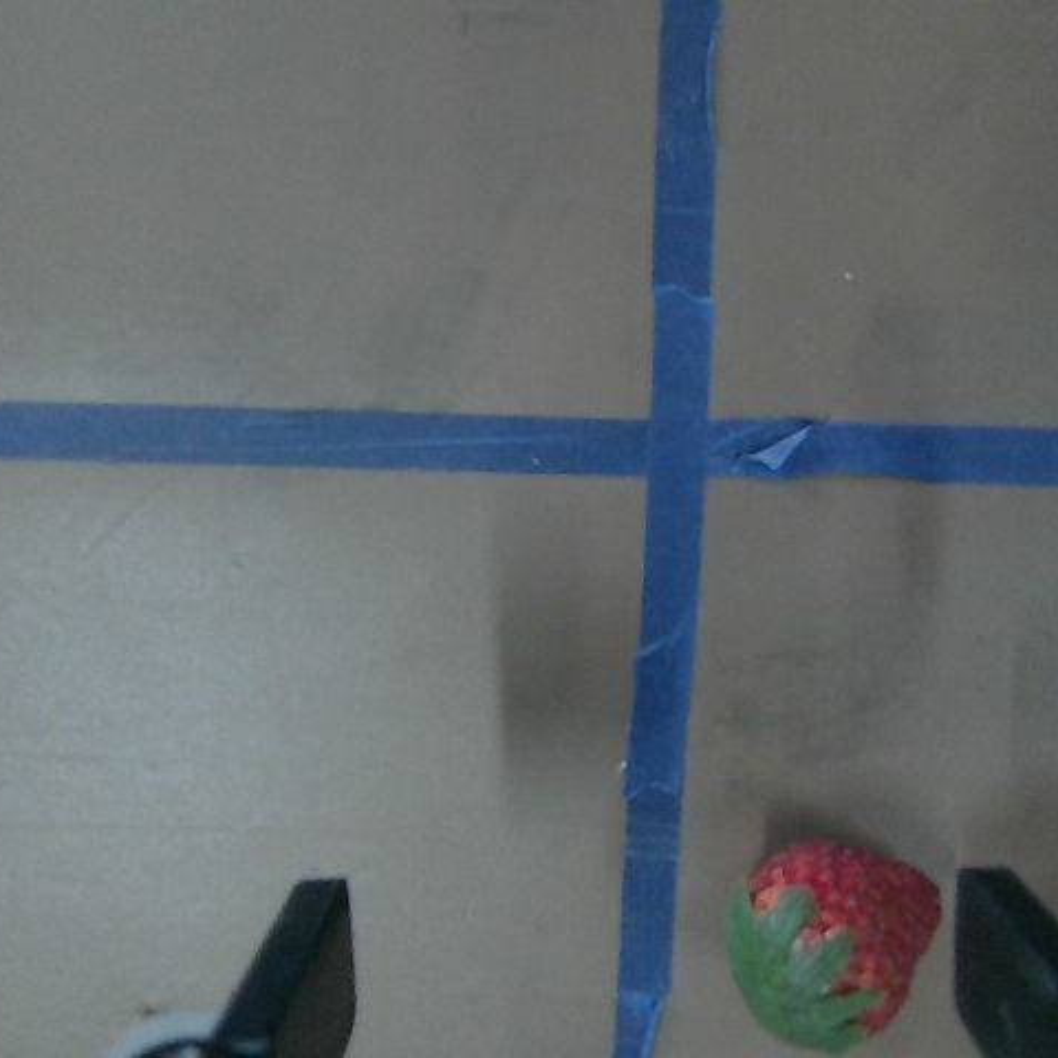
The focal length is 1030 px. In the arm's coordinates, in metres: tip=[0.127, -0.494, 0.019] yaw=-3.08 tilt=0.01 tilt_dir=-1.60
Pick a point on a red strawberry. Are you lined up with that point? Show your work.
Red strawberry: pixel (834, 924)
Going straight down, the gripper lands at: (638, 837)
Gap right in the picture ≈ 0.029 m
Gap up in the picture ≈ -0.004 m
Picture right, in the arm's axes = (cos(yaw), sin(yaw)) = (cos(-3.08), sin(-3.08)) = (-0.998, -0.062)
Picture up, in the arm's axes = (-sin(yaw), cos(yaw)) = (0.062, -0.998)
Move = gap right × picture right + gap up × picture up = 0.029 × (-0.998, -0.062) + (-0.004) × (0.062, -0.998) = (-0.029, 0.002) m
New position = tip + move = (0.127, -0.494) + (-0.029, 0.002) = (0.098, -0.492) m
Distance to move = √((-0.029)² + 0.002²) = 0.029 m
Lined up (within 0.02 m)? 0.029 ≥ 0.02, so no
